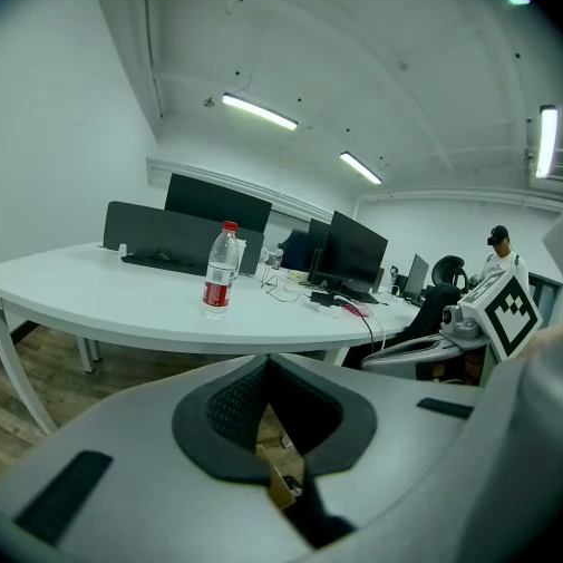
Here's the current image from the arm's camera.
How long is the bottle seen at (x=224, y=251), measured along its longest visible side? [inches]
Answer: Approximately 9 inches.
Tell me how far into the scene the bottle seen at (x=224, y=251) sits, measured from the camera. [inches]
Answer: 14 inches or so.
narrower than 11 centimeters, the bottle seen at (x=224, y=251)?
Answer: yes
